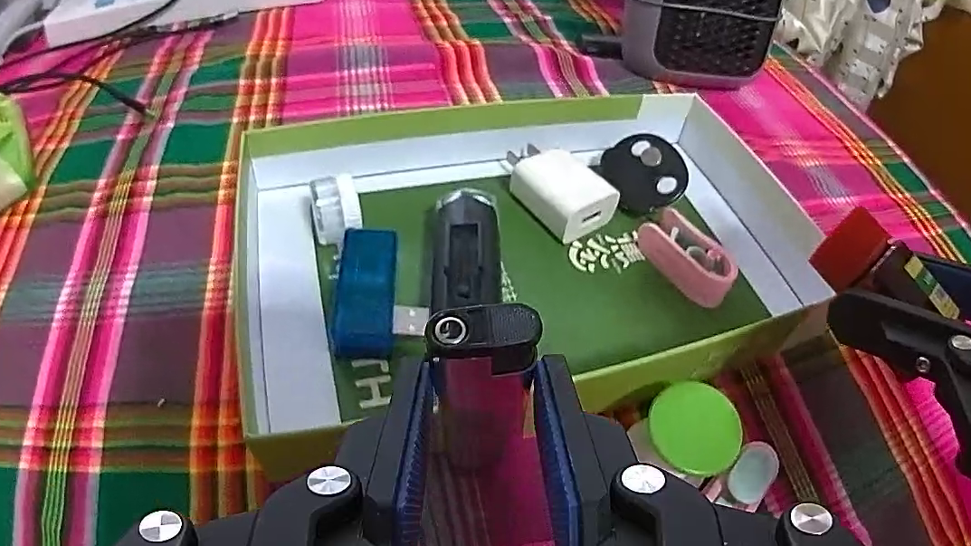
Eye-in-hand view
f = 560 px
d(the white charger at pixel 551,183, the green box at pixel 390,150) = 3 in
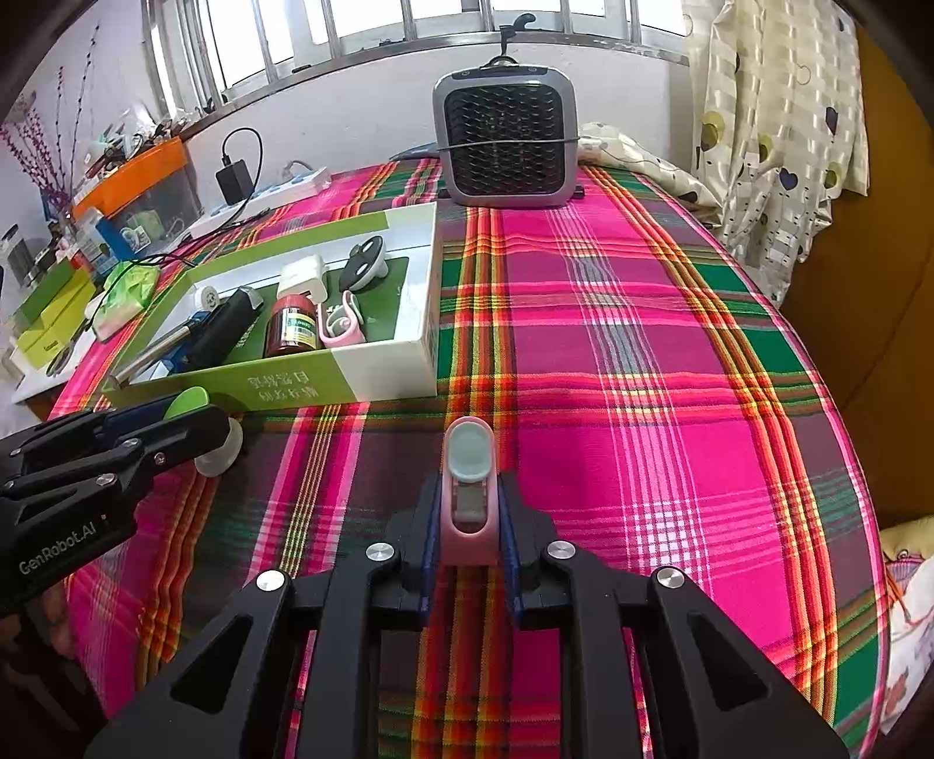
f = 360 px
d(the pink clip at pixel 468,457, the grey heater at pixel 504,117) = 10 in
